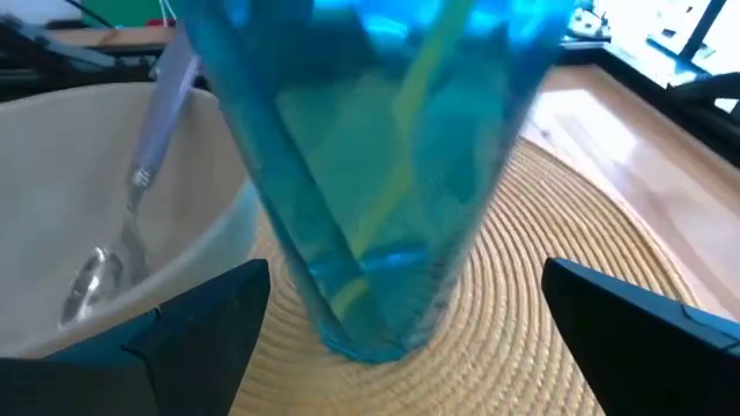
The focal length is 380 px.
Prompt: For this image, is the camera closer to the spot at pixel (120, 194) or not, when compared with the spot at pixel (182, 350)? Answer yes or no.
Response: no

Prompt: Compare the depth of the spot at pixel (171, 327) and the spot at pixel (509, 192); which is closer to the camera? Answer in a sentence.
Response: Between the spot at pixel (509, 192) and the spot at pixel (171, 327), the nearer to the camera turns out to be the spot at pixel (171, 327).

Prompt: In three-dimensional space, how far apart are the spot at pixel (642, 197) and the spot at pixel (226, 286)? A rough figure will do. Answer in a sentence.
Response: Taking depth into account, the spot at pixel (642, 197) and the spot at pixel (226, 286) are 27 cm apart.

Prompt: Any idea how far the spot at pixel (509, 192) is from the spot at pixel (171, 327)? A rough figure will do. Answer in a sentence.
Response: The actual distance between the spot at pixel (509, 192) and the spot at pixel (171, 327) is close to 22 cm.

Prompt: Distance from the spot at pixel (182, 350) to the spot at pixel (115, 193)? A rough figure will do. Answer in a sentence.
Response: The actual distance between the spot at pixel (115, 193) and the spot at pixel (182, 350) is close to 20 cm.

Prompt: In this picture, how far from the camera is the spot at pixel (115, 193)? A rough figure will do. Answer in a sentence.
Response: From the lens, the spot at pixel (115, 193) is about 23 cm away.

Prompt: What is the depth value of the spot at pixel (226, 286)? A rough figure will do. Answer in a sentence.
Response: Measured from the camera, the spot at pixel (226, 286) is 9 cm away.

